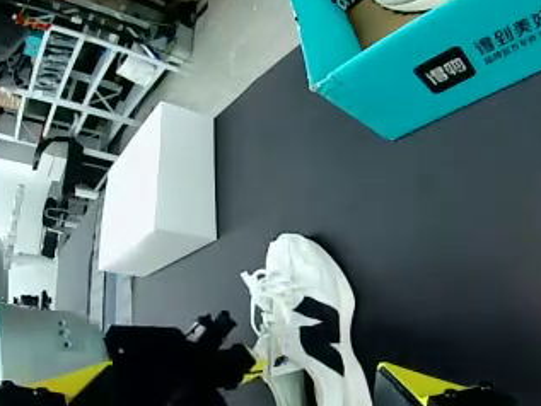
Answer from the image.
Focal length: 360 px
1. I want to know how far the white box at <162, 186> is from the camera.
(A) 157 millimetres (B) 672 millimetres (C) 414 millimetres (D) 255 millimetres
B
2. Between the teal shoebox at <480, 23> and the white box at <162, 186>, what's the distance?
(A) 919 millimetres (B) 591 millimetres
B
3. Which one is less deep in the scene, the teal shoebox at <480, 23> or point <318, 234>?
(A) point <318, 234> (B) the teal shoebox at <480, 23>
B
